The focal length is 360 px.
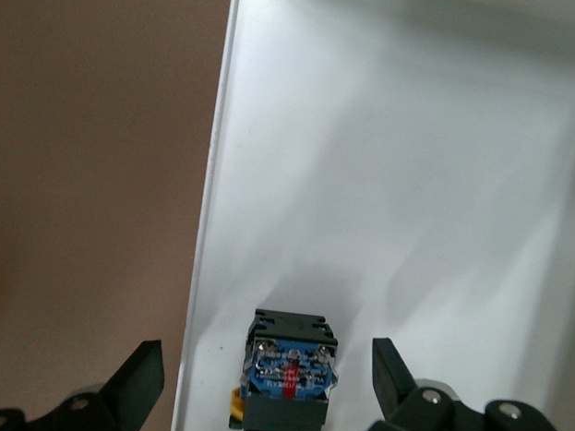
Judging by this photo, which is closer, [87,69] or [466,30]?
[466,30]

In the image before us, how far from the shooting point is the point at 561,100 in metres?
0.16

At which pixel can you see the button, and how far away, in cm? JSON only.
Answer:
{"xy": [289, 377], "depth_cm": 13.8}

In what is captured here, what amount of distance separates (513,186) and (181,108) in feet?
0.78

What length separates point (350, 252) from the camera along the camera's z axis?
0.534 ft

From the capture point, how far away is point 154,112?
28.5 cm

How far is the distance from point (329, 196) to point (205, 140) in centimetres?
16.7

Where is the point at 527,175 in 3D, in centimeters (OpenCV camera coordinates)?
(11.2, -1.8, 16.4)

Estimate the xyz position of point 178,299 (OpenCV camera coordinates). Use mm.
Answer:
(-95, 73, 311)

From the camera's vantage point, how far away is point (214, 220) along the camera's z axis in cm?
15.7

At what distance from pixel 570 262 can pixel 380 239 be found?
97 millimetres

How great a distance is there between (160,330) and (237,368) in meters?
0.17

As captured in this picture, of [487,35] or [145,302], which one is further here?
[145,302]

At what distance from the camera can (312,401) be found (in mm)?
139

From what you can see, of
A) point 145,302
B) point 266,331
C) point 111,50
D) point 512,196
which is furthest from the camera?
point 145,302

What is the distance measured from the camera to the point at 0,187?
28.4 cm

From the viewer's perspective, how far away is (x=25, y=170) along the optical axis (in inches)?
11.17

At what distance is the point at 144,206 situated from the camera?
11.66 inches
